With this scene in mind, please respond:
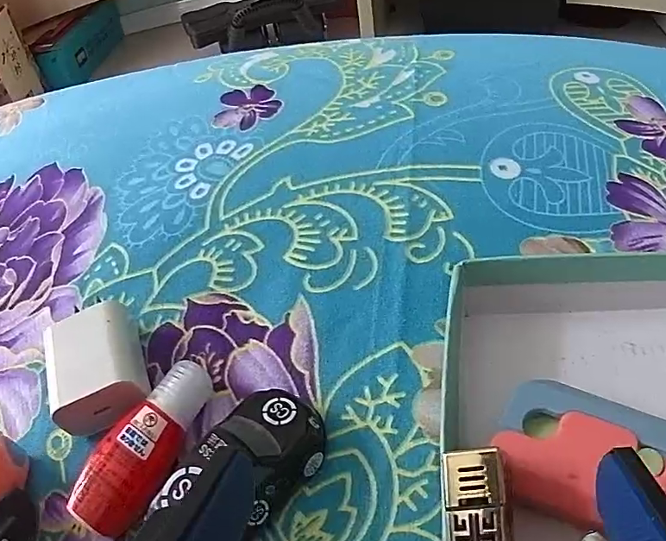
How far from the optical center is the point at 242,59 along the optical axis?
35.7cm

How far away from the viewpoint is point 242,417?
174mm

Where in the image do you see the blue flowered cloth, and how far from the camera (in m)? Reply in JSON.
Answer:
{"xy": [338, 171], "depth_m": 0.263}

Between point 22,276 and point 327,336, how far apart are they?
189mm

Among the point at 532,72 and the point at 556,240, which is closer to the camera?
the point at 556,240

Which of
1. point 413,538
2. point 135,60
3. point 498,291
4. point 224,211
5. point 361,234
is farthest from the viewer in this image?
point 135,60

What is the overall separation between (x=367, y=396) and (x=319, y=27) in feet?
3.52

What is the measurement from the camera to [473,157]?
0.25m

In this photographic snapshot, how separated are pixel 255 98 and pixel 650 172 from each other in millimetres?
231

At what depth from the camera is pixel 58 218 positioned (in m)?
0.29

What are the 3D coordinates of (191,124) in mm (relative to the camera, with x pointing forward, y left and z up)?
(313, 89, 90)

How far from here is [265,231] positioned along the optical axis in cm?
24.9

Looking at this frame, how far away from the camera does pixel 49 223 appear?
29.2 cm

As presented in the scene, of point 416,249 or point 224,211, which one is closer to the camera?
point 416,249

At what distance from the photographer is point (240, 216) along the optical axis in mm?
257

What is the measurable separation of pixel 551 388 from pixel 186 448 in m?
0.14

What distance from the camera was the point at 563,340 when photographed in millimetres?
185

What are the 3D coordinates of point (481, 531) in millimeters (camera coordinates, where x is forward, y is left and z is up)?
(119, -36, -67)
